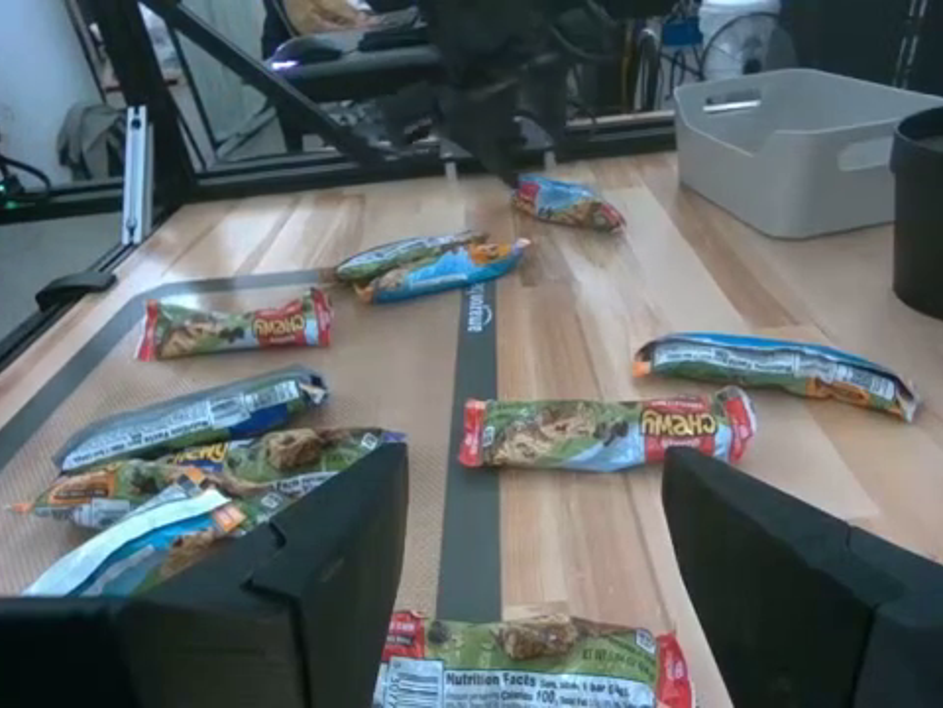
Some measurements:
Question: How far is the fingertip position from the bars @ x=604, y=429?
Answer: 187 millimetres

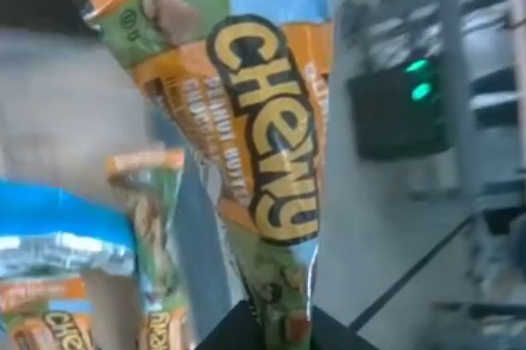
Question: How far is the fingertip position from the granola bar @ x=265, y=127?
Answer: 53 millimetres

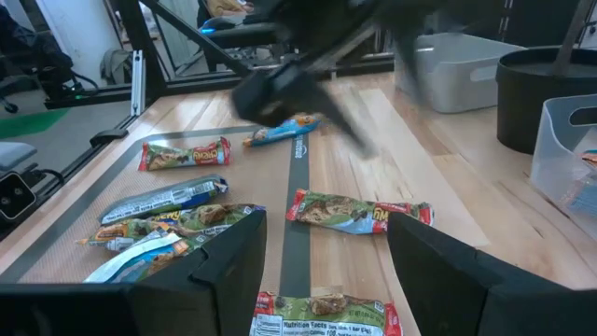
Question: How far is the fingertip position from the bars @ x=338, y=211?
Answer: 185 millimetres

